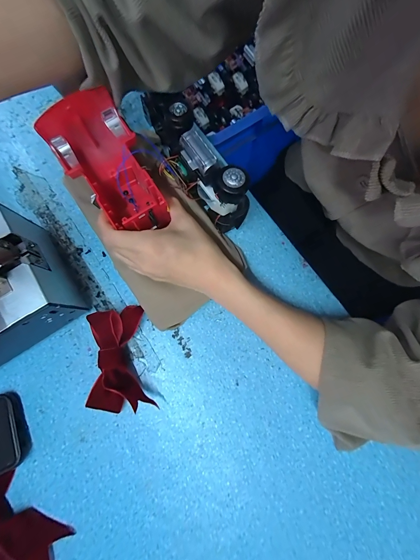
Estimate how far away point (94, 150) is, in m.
0.228
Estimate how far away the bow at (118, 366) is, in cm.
28.3
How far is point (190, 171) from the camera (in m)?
0.273
